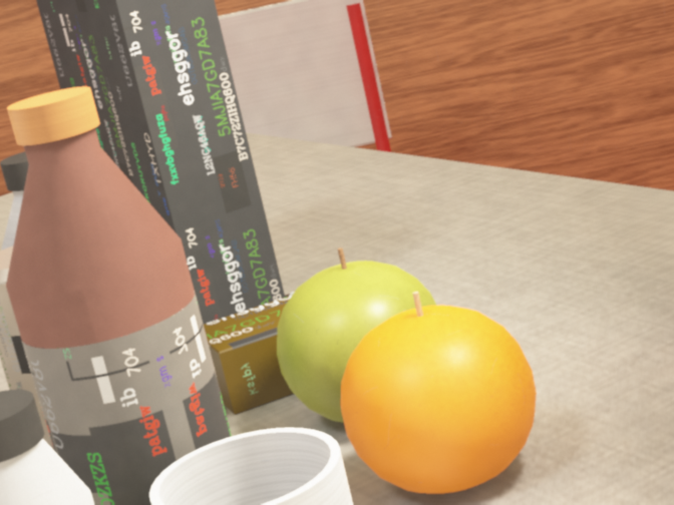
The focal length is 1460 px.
> Of the two, the spot at pixel x=281, y=265 and the bottle at x=105, y=310, which one is farther back?
The spot at pixel x=281, y=265
> I want the one farther from the camera, the spot at pixel x=345, y=458 or the spot at pixel x=234, y=489.
The spot at pixel x=345, y=458
> How far away from the viewer does the spot at pixel x=308, y=468 sit?
About 0.521 m
> Which is the closer of the two, the spot at pixel x=313, y=33 or the spot at pixel x=428, y=451?
The spot at pixel x=428, y=451
> is the spot at pixel x=262, y=290 closer than 0.4 m to the camera
Return a boolean.
False
> How far would I have to move to get from the bottle at x=105, y=310 to the spot at pixel x=313, y=33 in a straight line?
About 2.382 m
